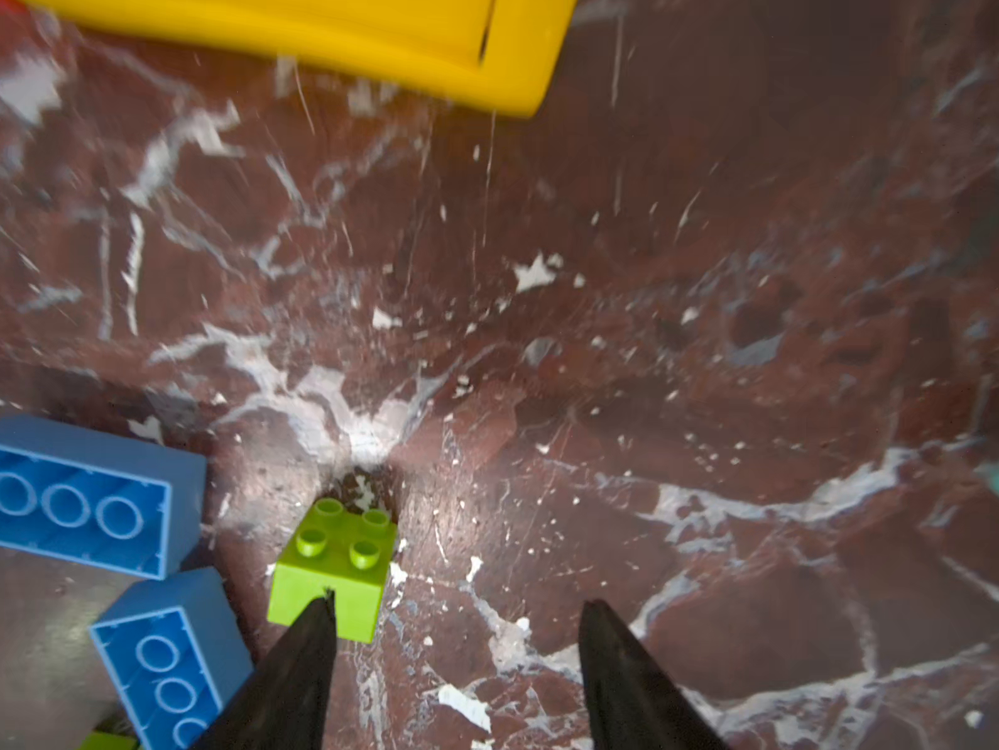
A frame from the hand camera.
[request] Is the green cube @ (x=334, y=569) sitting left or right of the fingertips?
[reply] With respect to the fingers, the green cube @ (x=334, y=569) is located on the left.
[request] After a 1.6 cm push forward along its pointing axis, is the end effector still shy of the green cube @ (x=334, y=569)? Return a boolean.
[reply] True
